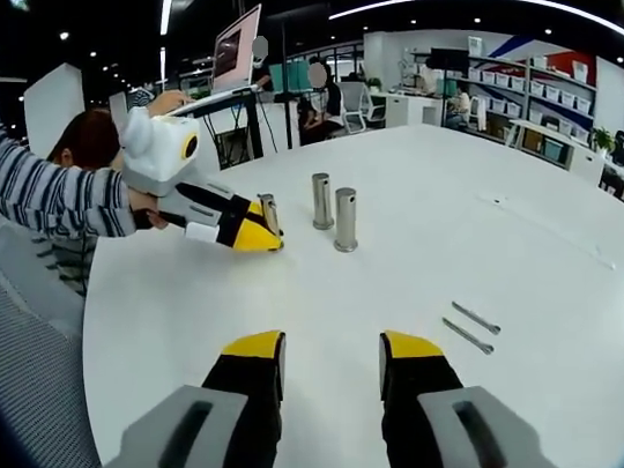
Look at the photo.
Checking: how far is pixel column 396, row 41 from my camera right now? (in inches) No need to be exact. I'd say 162 inches.
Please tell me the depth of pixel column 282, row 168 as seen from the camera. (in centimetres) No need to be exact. 50 centimetres, roughly.
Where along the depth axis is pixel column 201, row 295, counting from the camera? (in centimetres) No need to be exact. 22 centimetres from the camera.
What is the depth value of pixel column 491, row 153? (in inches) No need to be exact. About 23 inches from the camera.
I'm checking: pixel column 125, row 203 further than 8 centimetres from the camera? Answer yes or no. Yes
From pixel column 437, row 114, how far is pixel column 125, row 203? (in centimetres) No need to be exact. About 399 centimetres.
